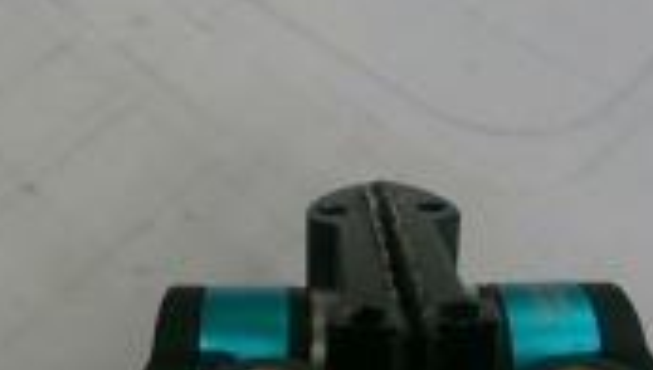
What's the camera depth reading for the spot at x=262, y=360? 7.2 centimetres.
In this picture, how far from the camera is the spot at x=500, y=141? 14.2 centimetres.
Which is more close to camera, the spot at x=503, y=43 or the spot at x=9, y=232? The spot at x=9, y=232.
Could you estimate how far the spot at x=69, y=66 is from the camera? 14.6 centimetres.
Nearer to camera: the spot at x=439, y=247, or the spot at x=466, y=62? The spot at x=439, y=247.
